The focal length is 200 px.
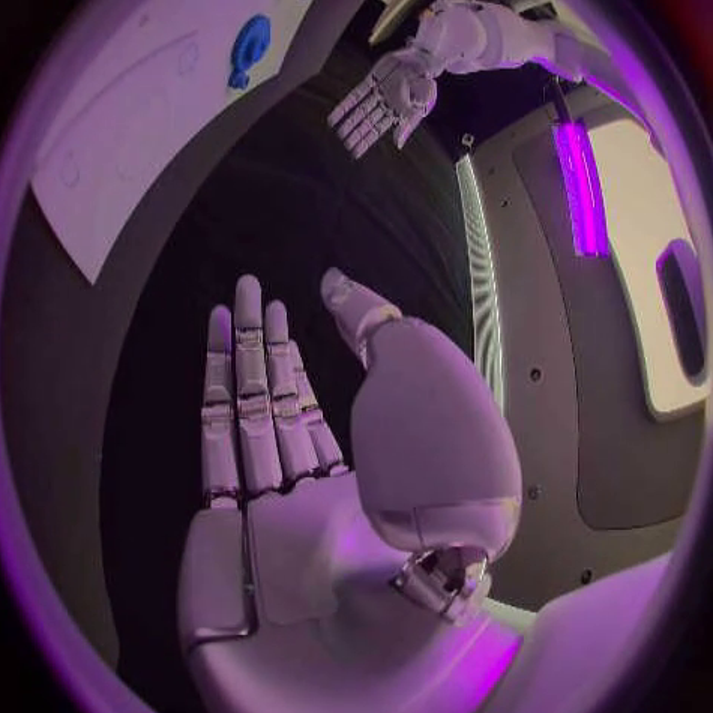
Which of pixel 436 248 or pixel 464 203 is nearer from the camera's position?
pixel 436 248

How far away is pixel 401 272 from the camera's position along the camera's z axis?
1.081 meters

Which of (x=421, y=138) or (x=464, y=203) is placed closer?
(x=421, y=138)

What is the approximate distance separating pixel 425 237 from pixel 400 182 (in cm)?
36.5

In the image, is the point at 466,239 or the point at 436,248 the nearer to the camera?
the point at 436,248

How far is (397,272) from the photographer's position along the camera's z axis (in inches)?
41.51

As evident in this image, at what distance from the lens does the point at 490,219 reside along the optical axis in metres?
1.681

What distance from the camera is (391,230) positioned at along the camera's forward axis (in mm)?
1061

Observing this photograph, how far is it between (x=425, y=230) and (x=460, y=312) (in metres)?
0.610

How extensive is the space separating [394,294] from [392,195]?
0.565 m

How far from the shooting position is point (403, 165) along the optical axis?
1258 millimetres

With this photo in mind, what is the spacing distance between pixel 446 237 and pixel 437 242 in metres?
0.220

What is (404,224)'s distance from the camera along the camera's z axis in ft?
3.785

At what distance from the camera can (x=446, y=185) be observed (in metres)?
1.763

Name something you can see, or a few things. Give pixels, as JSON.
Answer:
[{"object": "gear", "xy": [248, 53]}]

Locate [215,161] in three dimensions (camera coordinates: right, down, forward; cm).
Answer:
(-21.8, -24.6, 21.1)

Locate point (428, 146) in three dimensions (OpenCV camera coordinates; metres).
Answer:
(0.797, -1.830, 1.670)

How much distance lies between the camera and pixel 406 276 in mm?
1102
